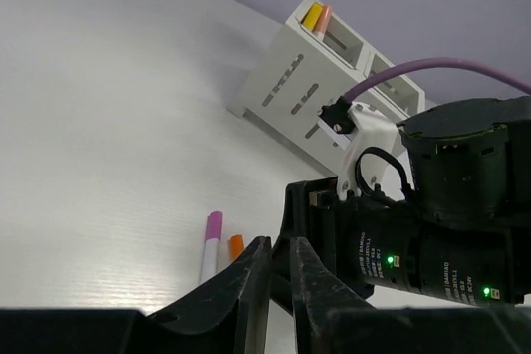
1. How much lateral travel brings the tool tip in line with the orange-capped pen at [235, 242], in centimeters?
4.9 cm left
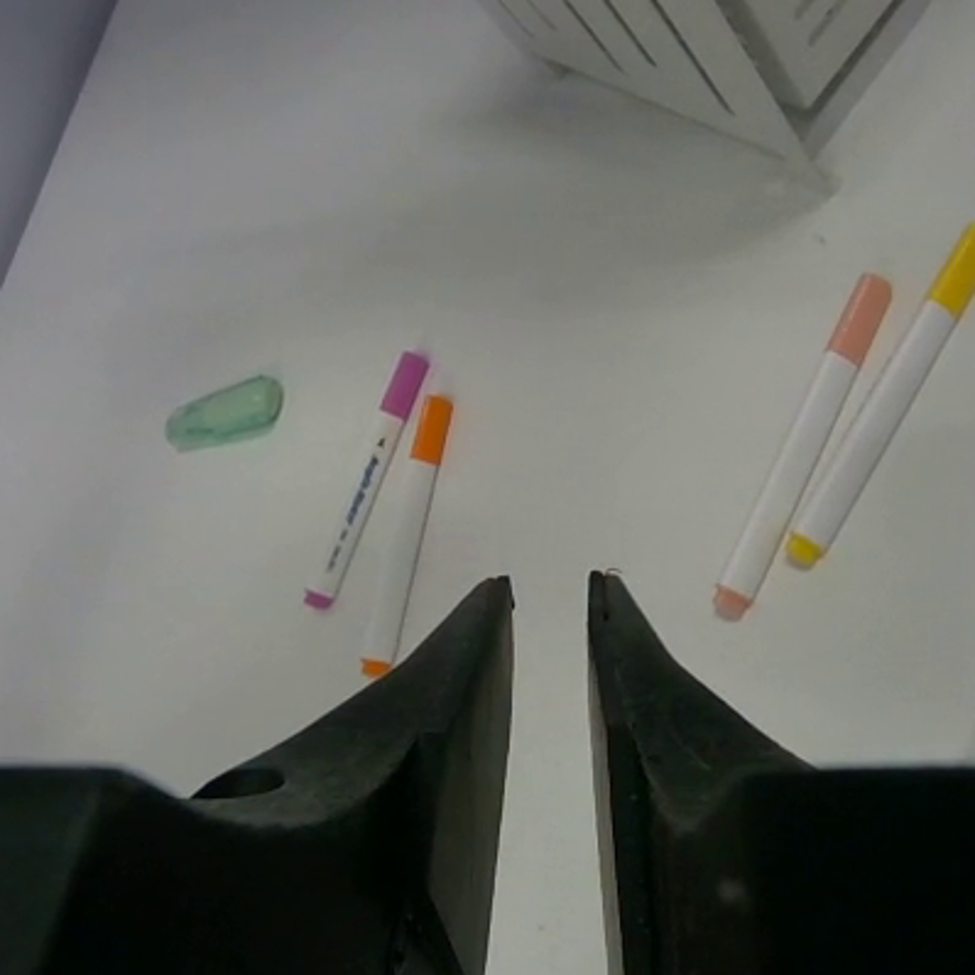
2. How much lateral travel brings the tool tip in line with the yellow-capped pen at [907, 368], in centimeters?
10.9 cm right
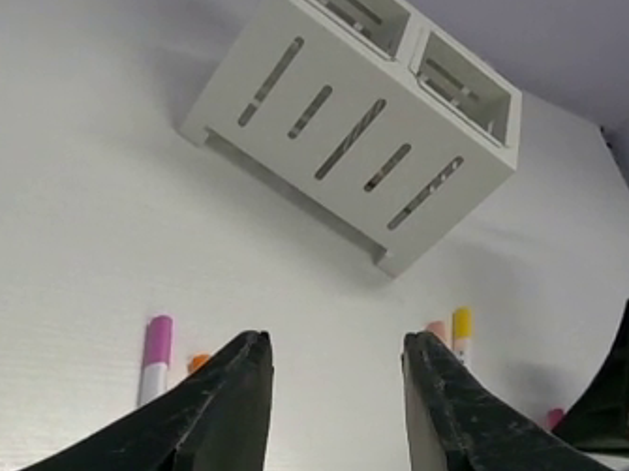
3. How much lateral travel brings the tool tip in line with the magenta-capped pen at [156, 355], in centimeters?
10.3 cm left
